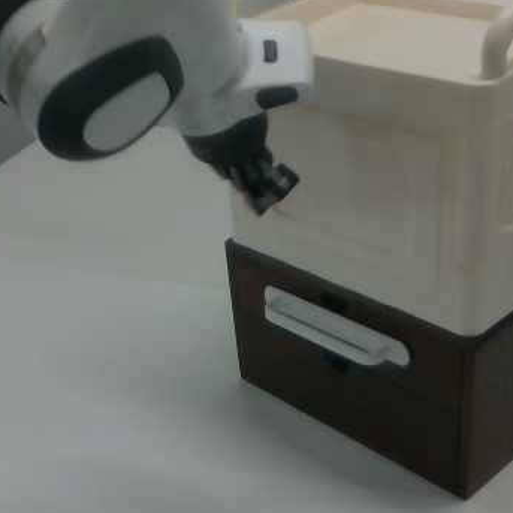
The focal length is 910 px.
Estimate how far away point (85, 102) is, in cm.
61.6
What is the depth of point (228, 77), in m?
0.686
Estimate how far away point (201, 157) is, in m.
0.785
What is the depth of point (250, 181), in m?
0.842
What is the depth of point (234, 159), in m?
0.775
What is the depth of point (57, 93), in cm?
61.4
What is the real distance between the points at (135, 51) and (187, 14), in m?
0.044
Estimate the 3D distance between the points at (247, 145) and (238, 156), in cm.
1.2
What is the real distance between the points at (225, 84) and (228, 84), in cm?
0.3
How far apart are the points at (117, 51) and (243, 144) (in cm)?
17.9
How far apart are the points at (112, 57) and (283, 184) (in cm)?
23.9
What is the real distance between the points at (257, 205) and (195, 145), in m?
0.140
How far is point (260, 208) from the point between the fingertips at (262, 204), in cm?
1.4
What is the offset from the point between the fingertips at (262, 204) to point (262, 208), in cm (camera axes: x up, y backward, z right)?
-0.6, 1.4, -0.1
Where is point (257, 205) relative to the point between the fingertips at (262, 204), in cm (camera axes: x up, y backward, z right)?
-0.4, 2.0, -0.6
